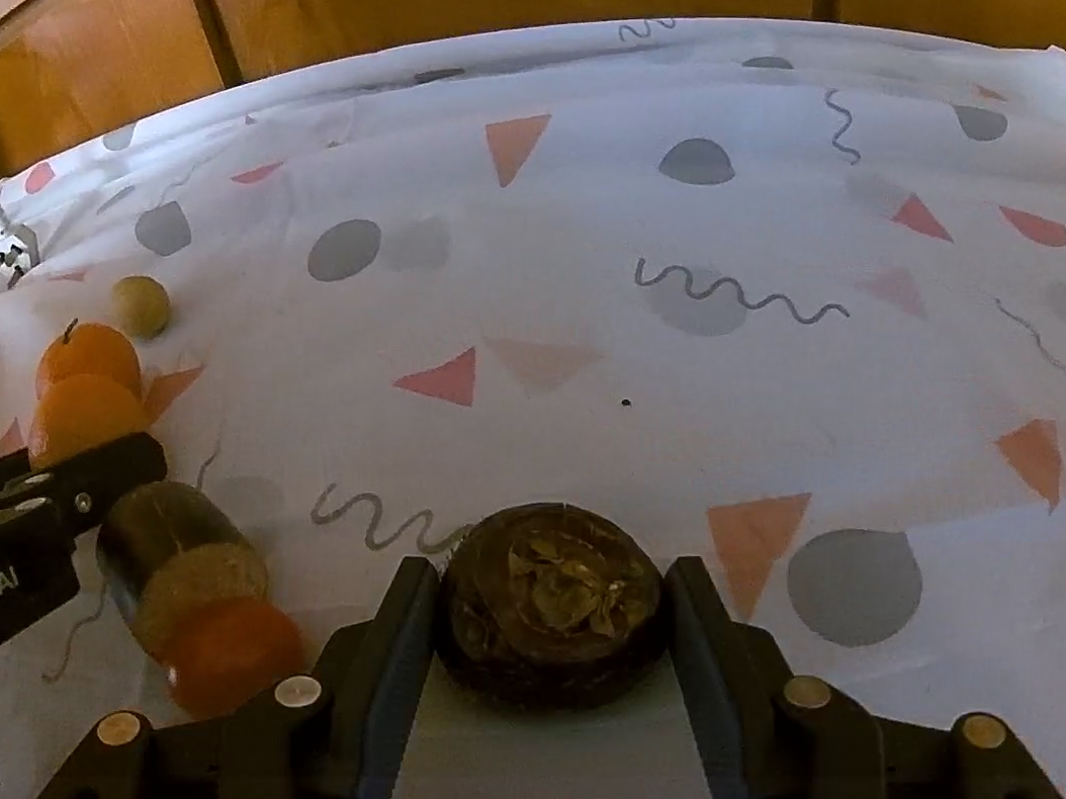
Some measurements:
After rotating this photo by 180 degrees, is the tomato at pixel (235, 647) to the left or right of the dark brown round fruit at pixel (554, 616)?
right
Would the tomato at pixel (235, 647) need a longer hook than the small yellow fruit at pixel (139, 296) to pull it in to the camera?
no
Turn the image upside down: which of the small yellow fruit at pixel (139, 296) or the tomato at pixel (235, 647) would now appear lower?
the small yellow fruit
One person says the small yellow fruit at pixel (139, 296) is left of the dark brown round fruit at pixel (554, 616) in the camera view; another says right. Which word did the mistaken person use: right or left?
right
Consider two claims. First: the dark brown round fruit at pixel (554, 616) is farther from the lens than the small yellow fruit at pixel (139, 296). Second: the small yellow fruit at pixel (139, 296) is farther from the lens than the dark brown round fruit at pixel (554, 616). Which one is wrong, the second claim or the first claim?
the first claim
